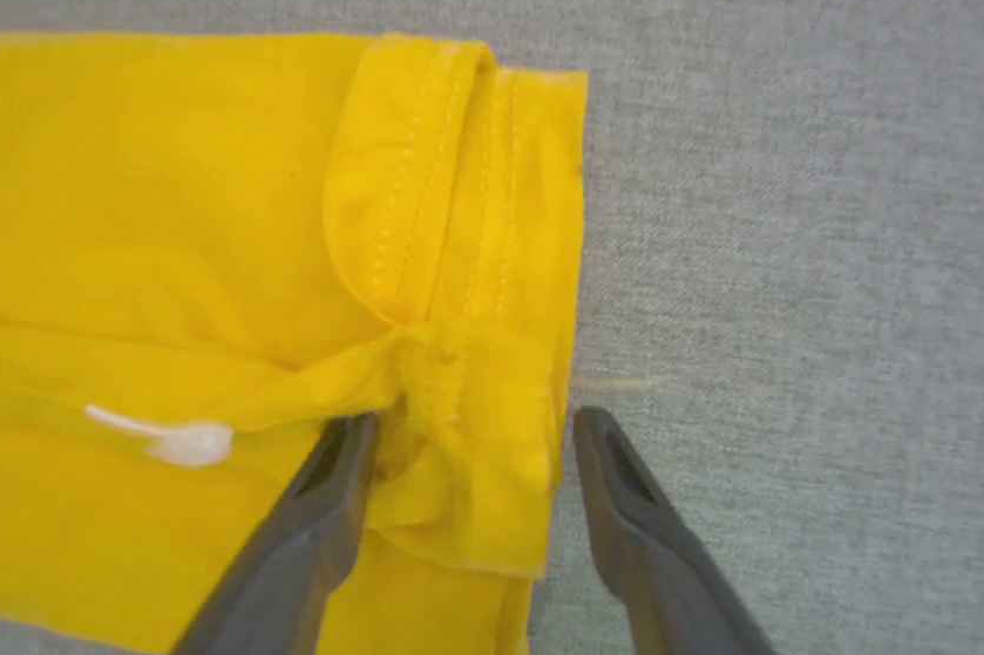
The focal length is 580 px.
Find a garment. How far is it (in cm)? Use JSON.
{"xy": [235, 231], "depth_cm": 11.0}
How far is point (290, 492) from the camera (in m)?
0.09
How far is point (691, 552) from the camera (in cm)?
7.3
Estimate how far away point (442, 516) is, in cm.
9.8
